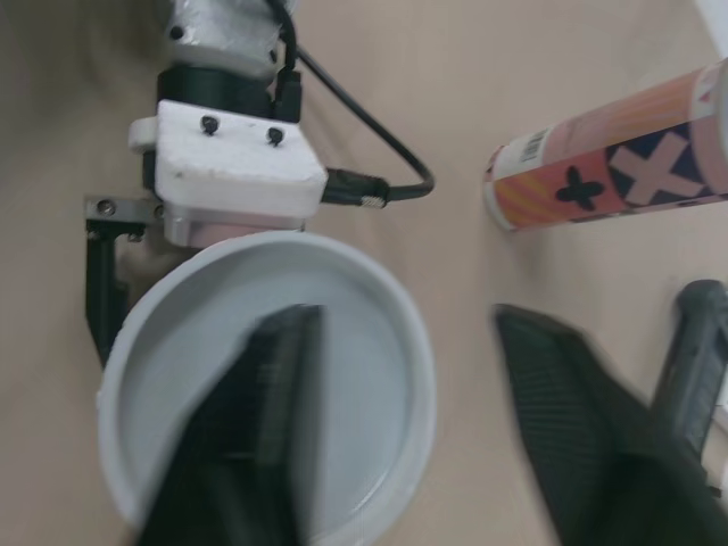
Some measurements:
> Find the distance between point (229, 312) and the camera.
About 4.1 in.
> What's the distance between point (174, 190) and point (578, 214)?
approx 9.5 in
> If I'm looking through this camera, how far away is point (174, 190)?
4.9 in.
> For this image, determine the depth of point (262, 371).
2.6 in from the camera.
